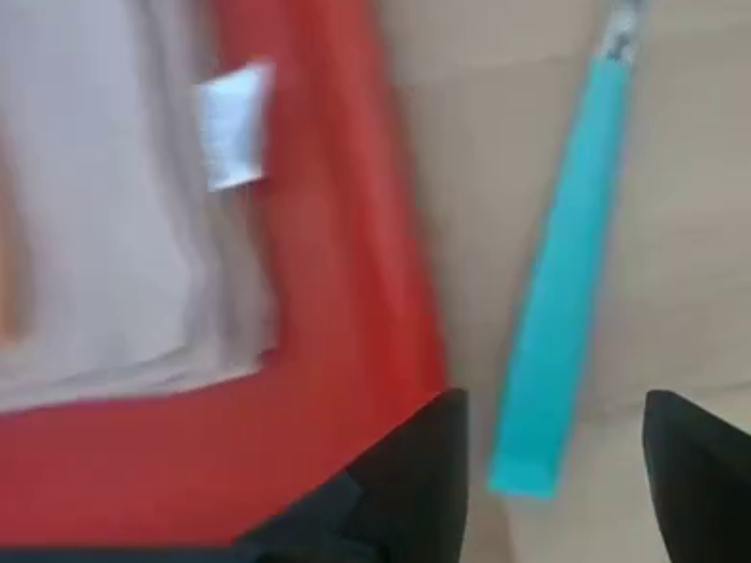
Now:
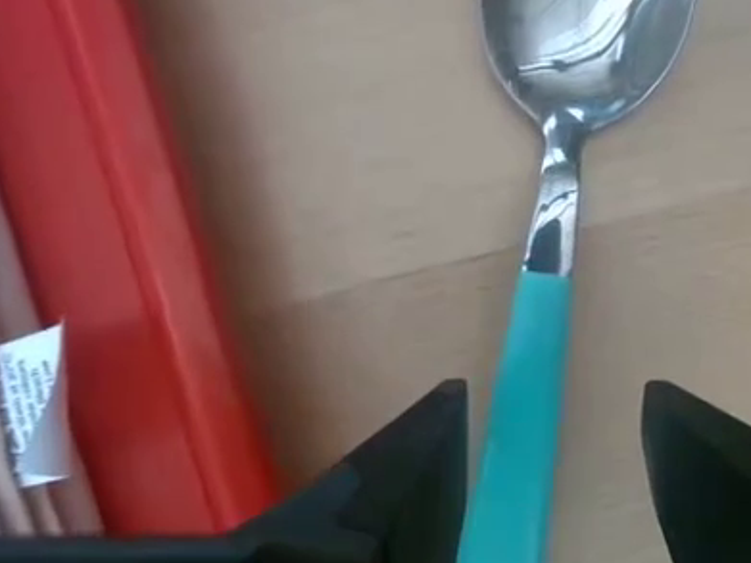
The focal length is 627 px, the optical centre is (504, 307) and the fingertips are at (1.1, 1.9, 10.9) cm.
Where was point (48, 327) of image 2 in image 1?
[243, 66]
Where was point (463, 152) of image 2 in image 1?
out of view
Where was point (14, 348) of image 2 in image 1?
[212, 85]
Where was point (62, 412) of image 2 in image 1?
[248, 133]
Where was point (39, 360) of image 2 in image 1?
[235, 91]
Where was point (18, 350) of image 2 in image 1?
[216, 86]
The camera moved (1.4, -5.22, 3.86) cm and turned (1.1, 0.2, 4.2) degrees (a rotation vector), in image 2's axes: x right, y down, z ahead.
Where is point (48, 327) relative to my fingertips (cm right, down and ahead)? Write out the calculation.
Match in image 1: (243, 66)
Lens distortion: small
Without the rotation = (243, 66) rotated by (-1.1, -0.2, -4.2) degrees = (226, 99)
Disparity in y = 99 - 327 = -228 px
Pixels from centre = 99 - 307 = -208 px
Depth = (focal length · move down - pixels from centre · move ahead) / disparity = (627 · (-5.22) - (-208) · 3.86) / (-228) = (-3272.94 - (-802.88)) / (-228) = -2470.06 / (-228) = 10.8 cm
Right of the camera ≈ -8.0 cm
Down from the camera ≈ 0.4 cm
From the fingertips = (right, down, depth) - fingertips = (-8.0, 0.4, 10.8) - (1.1, 1.9, 10.9) = (-9.1, -1.5, -0.1) cm
Between the fingers? no
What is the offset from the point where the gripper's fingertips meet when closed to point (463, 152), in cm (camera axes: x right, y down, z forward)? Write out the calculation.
Match in image 1: out of view, so can't triangulate
Depth ≈ 12.1 cm
Right of the camera = (x - centre x) · depth / focal length = (463 - 504) · 12.1 / 627 = -0.8 cm
Down from the camera = (y - centre y) · depth / focal length = (152 - 307) · 12.1 / 627 = -3.0 cm
From the fingertips = (right, down, depth) - fingertips = (-0.8, -3.0, 12.1) - (1.1, 1.9, 10.9) = (-1.9, -4.9, 1.2) cm
Between the fingers? no
